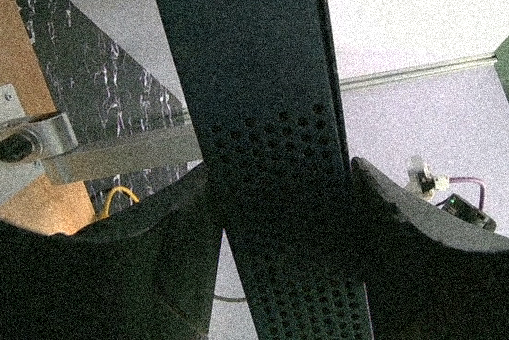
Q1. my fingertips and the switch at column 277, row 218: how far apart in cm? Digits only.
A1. 3.6

